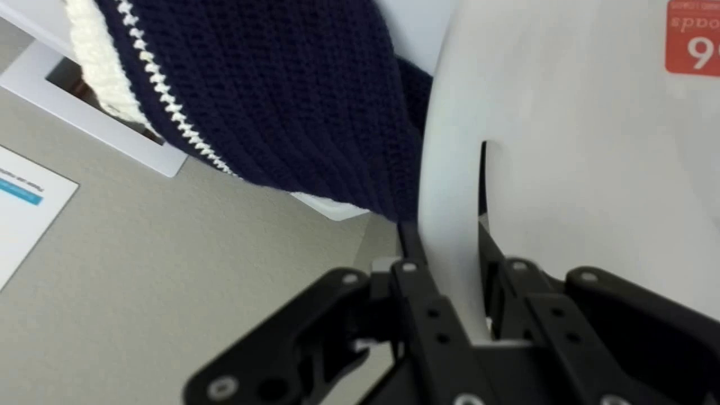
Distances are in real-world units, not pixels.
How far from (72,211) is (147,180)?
119 millimetres

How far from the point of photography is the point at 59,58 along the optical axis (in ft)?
2.237

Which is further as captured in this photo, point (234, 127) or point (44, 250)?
point (44, 250)

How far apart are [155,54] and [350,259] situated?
27.53 inches

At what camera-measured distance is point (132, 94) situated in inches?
10.95

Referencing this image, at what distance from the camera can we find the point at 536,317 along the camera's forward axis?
9.5 cm

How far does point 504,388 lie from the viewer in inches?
3.25

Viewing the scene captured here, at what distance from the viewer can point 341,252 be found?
2.969 ft

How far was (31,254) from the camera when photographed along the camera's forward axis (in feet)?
2.000

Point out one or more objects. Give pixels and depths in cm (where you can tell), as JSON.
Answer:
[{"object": "bottle", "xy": [597, 168]}, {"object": "wall", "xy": [197, 280], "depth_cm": 72.8}]

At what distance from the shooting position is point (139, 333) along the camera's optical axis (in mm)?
665

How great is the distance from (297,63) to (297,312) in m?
0.200

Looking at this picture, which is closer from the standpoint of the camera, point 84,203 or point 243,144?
point 243,144

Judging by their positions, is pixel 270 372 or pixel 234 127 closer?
pixel 270 372

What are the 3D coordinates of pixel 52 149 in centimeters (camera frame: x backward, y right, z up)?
(-65.1, -49.0, 8.5)

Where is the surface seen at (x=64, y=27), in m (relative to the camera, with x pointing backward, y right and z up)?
(-0.529, -0.382, 0.225)

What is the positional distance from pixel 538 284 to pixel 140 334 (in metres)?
0.708

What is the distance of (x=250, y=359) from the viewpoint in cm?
8.8
